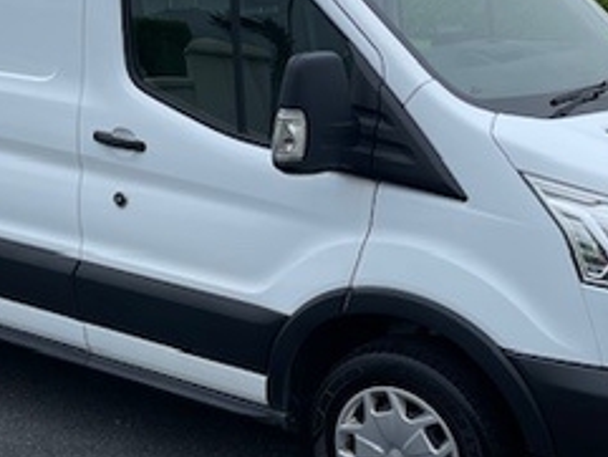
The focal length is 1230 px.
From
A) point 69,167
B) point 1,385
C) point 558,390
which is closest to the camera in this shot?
point 558,390

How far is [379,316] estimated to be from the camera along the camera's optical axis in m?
3.84

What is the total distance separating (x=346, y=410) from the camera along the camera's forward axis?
396 centimetres

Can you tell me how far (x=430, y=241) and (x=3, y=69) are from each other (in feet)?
6.18

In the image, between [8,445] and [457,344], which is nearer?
[457,344]

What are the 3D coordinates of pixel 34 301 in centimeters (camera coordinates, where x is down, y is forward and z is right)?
(28, 470, -103)

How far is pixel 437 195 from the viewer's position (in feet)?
11.9

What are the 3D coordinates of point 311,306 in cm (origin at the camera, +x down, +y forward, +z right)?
(24, 390, 2)

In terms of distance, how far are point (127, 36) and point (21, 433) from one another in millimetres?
1688

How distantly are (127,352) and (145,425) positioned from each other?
0.57 m

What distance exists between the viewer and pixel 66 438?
15.9 ft

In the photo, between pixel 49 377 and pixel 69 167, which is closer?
pixel 69 167

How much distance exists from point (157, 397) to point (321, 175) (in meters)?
1.82

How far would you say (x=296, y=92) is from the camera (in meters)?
3.51

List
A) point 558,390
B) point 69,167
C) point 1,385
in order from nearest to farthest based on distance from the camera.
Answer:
1. point 558,390
2. point 69,167
3. point 1,385

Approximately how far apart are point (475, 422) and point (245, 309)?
0.86 meters

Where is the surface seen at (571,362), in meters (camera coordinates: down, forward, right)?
(0.37, 3.48, 0.74)

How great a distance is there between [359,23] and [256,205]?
689 mm

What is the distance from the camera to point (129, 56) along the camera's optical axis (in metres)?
4.24

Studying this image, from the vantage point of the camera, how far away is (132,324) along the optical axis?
14.5 feet

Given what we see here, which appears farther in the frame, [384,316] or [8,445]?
[8,445]

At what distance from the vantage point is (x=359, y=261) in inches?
149

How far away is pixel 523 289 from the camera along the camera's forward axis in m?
3.52
